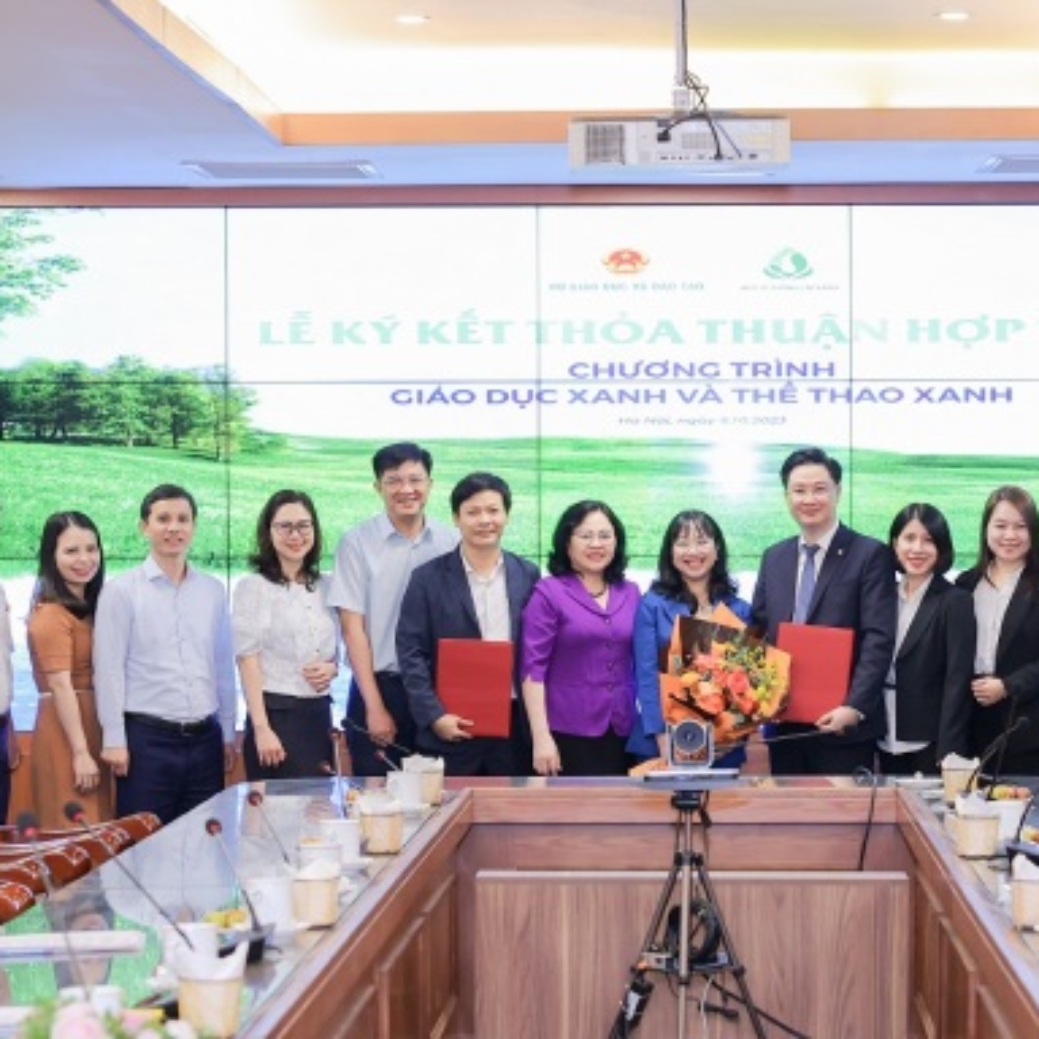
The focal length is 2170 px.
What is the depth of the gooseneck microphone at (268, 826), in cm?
514.1
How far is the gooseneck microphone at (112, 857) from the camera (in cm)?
381.4
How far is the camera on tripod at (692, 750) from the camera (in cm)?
564.5
